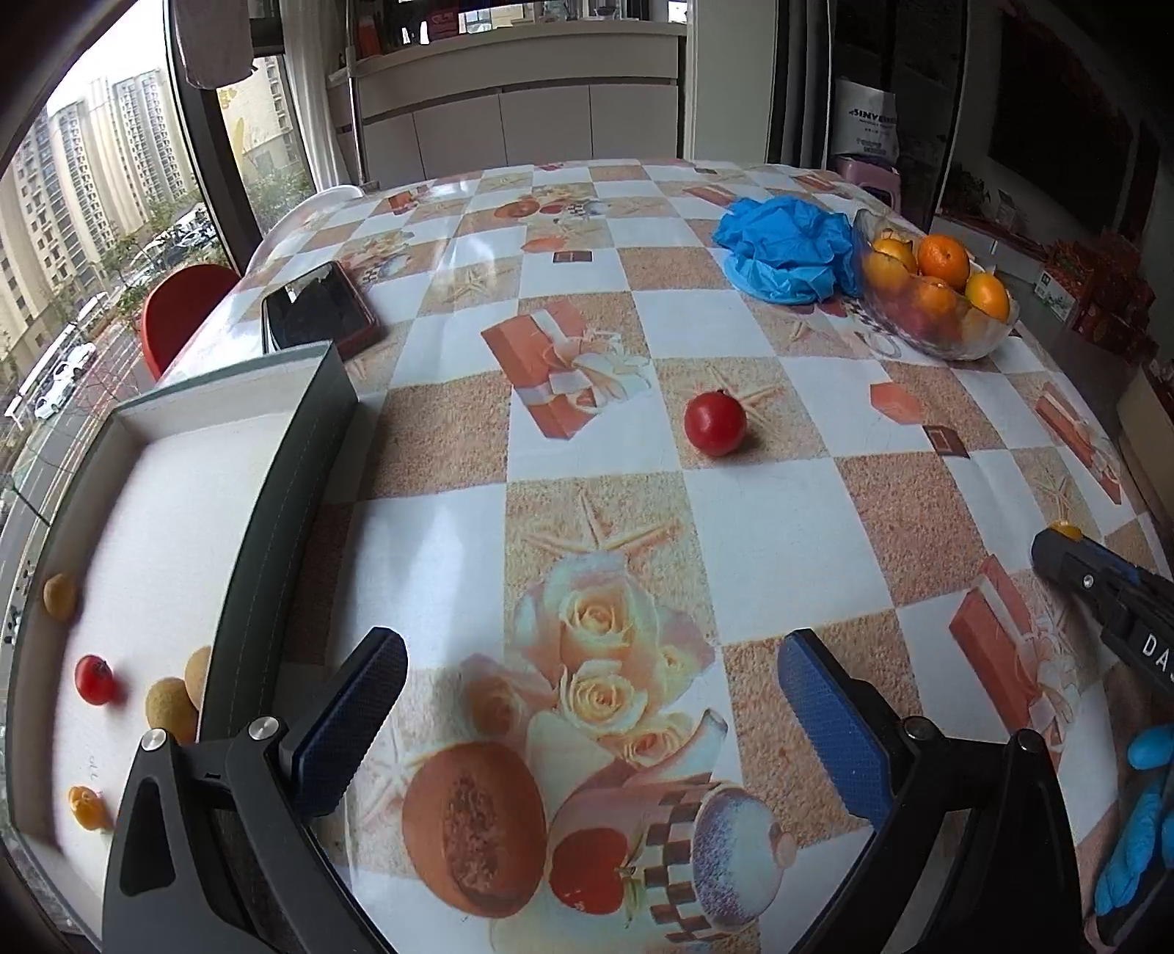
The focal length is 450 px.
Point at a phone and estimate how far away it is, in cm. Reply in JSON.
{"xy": [320, 309], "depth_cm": 24.2}
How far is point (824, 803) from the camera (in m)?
0.09
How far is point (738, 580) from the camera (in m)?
0.14
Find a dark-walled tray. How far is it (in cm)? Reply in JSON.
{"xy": [294, 470], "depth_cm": 14.0}
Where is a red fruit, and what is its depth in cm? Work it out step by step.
Location: (714, 423)
Edge pixels: (715, 459), (718, 390)
Size in pixels = sqrt((718 - 715)**2 + (459 - 390)**2) = 69 px
Real size ~ 2.5 cm
Depth = focal length * real size / size in pixels = 450 * 2.5 / 69 = 16.3 cm
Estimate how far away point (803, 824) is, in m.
0.09
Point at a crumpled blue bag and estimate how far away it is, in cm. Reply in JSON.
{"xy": [782, 246], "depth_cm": 22.5}
